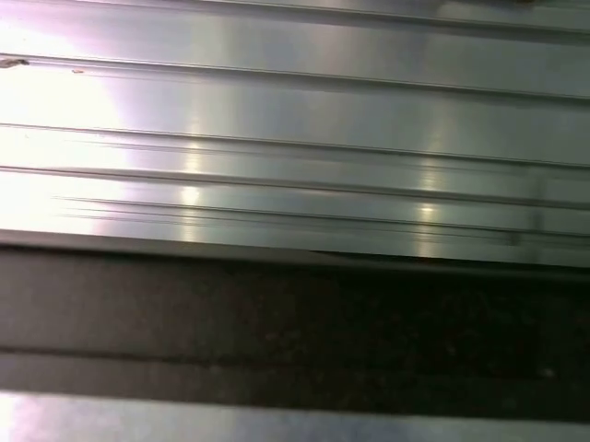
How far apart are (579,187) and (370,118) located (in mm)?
144

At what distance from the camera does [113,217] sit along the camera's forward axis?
0.766 feet

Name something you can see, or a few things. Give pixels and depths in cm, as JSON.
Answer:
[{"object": "ribbed metal table", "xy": [296, 110], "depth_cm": 21.3}]

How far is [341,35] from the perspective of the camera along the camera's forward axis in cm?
20.7

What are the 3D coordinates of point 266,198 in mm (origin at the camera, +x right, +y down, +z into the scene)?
(-18, -18, 232)

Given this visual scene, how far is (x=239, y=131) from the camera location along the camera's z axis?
0.710ft

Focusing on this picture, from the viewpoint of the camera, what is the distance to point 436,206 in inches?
9.19

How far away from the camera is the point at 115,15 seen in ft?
0.670

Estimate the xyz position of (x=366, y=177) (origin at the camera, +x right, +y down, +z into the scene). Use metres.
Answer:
(0.045, -0.031, 0.228)

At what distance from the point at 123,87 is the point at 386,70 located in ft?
0.499

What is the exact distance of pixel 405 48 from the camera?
0.680 feet

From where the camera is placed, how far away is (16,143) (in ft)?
0.730

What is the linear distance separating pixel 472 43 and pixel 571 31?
58mm

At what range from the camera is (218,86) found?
0.209m

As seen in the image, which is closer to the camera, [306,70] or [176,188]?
[306,70]

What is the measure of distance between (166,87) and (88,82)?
45mm

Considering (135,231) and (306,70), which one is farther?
(135,231)
